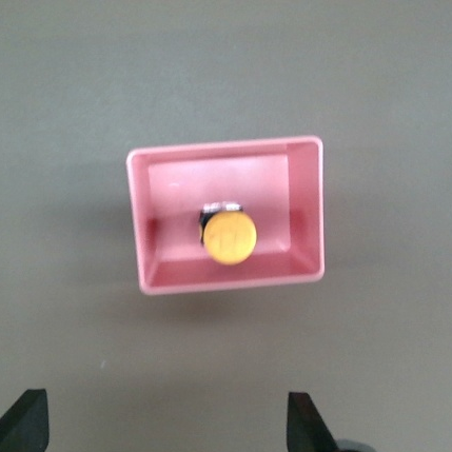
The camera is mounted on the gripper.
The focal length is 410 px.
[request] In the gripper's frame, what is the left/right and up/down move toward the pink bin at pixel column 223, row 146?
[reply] right by 0.03 meters, then up by 0.12 meters
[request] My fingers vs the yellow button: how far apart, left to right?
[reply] right by 0.03 meters
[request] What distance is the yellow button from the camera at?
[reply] 0.30 meters
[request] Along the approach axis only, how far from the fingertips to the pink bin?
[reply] 0.16 meters
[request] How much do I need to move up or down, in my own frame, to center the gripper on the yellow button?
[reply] up by 0.06 meters
